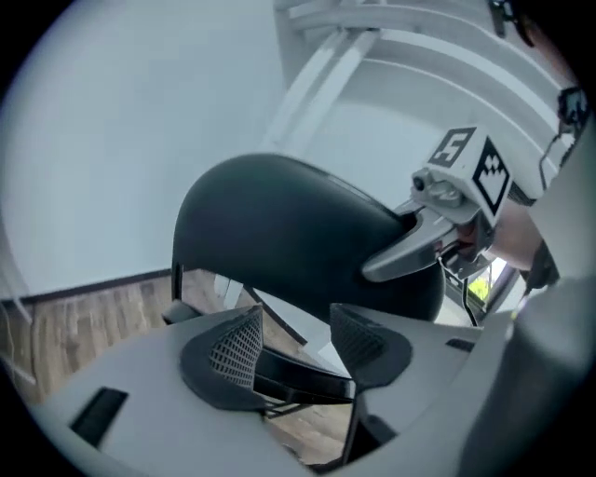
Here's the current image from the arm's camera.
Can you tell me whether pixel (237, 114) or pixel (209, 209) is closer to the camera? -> pixel (209, 209)
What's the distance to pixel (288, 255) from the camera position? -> roughly 15.0 cm
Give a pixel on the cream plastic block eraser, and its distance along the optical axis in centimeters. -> No cream plastic block eraser in view, so I can't say.
